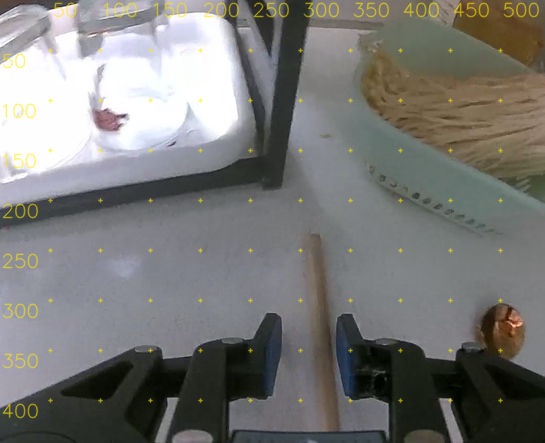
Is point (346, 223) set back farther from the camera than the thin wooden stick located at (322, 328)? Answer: Yes
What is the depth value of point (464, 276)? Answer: 20.1 cm
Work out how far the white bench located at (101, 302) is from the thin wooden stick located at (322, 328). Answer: 10.8 cm
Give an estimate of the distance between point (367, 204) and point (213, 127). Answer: 10.0 cm
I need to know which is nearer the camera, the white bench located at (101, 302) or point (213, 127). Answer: The white bench located at (101, 302)
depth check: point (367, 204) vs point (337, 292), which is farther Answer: Point (367, 204)
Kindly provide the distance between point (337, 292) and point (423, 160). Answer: 7.6 cm
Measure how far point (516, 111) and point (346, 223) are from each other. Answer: 11.4 cm
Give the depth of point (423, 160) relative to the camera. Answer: 17.1 cm
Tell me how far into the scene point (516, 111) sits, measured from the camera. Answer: 17.6 cm
